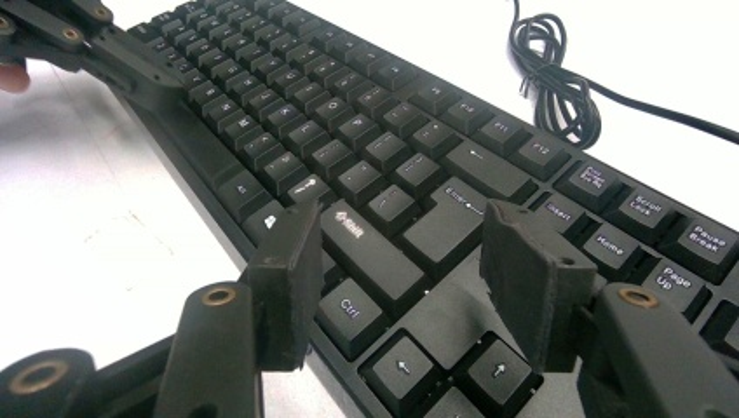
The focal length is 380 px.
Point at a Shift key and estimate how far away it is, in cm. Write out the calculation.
Location: (370, 258)
Endpoints: (350, 275), (386, 239)
Size in pixels = sqrt((386 - 350)**2 + (275 - 239)**2) = 51 px
True size ~ 1.8 cm
Distance from the camera = focal length * true size / size in pixels = 380 * 1.8 / 51 = 13.4 cm
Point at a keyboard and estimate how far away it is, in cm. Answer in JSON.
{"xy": [311, 117], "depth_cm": 18.6}
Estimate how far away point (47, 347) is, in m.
0.144
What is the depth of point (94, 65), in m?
0.179
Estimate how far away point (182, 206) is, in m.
0.183
